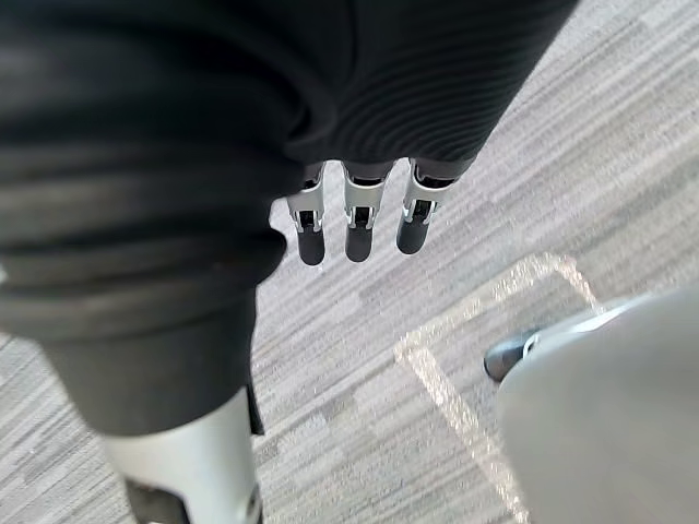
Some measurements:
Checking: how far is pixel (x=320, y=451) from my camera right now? 60.4 cm
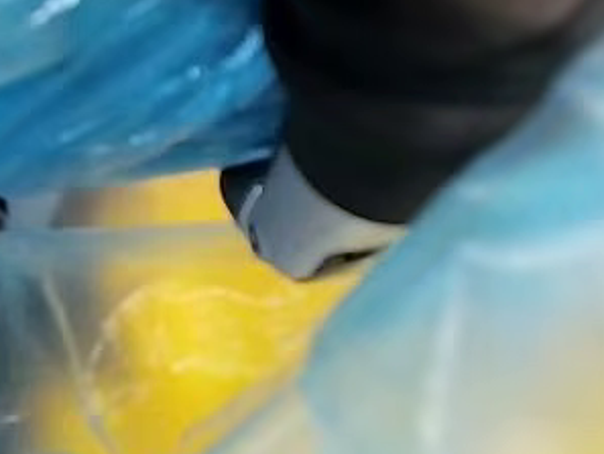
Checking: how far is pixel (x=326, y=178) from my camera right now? 8.9 cm
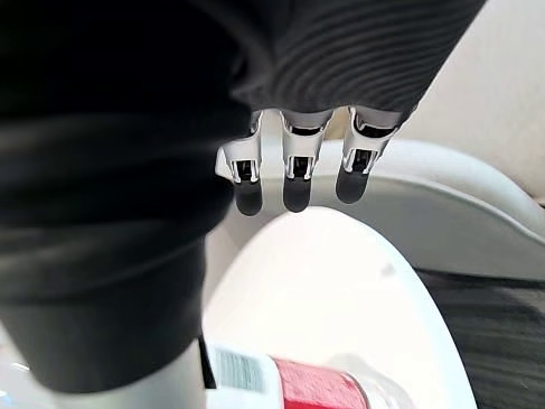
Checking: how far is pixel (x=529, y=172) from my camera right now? 37.8 cm
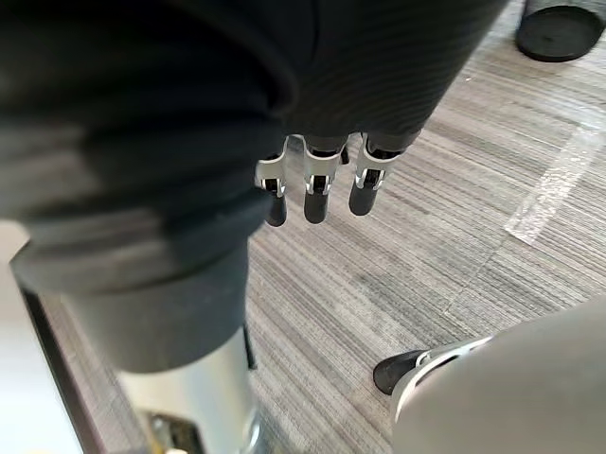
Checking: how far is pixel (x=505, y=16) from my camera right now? 70.9 cm
